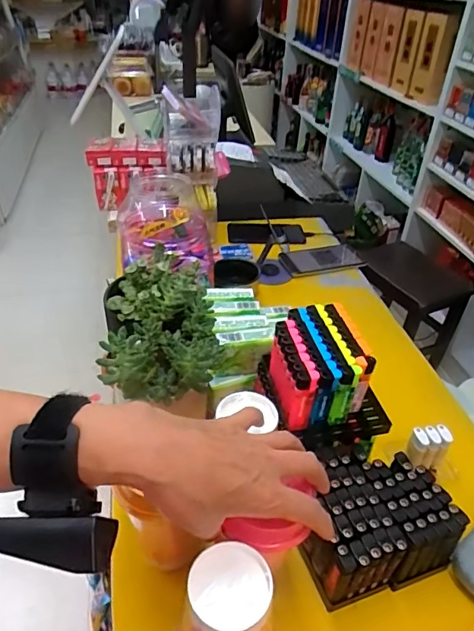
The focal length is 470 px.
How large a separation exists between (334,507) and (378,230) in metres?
1.91

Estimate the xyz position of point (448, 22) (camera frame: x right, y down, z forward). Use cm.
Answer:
(74.7, -103.7, 165.3)

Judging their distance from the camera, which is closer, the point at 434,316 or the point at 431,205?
the point at 434,316

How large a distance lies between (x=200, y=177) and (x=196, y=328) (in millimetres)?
451

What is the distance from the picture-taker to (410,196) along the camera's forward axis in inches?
81.43

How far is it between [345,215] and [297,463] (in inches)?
35.58

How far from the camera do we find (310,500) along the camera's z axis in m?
0.33

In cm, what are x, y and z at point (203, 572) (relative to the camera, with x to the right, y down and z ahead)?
(-2.2, 17.4, 31.6)

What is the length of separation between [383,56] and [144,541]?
2281mm

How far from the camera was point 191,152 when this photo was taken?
829mm

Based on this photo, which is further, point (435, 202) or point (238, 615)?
point (435, 202)

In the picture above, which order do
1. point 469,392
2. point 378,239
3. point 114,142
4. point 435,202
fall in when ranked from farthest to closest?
1. point 378,239
2. point 435,202
3. point 469,392
4. point 114,142

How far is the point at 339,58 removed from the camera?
241.8 cm

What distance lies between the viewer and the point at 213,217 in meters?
0.93

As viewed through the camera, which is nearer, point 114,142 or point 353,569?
point 353,569

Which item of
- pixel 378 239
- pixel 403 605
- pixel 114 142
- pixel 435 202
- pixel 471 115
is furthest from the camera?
pixel 378 239

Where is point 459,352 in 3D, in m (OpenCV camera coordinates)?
(0.883, 0.146, 1.860)

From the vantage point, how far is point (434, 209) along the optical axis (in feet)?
6.17

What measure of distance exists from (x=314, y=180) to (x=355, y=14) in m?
1.42

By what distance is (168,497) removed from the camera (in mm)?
271

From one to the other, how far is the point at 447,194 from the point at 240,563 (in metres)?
1.83

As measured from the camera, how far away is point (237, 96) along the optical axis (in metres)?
1.12

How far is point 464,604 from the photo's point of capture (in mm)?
431
